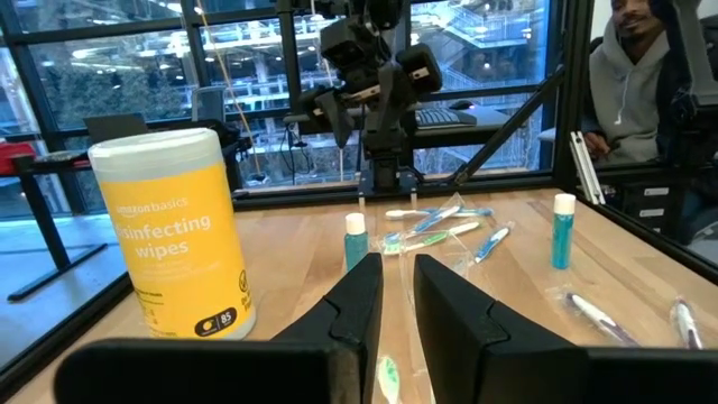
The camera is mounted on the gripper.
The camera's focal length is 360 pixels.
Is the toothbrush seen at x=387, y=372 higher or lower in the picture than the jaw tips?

Lower

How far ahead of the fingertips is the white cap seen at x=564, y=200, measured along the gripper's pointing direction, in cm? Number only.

31.5

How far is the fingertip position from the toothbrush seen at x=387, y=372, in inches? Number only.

9.7

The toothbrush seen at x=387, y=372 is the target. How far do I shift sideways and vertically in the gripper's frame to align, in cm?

1.2 to the right, 19.1 down

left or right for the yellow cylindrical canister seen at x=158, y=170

left

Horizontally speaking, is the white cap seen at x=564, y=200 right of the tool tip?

Yes

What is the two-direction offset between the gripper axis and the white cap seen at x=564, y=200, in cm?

23.2 to the right, 8.7 down

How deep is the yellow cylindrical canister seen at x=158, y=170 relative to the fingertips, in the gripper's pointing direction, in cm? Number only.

18.9

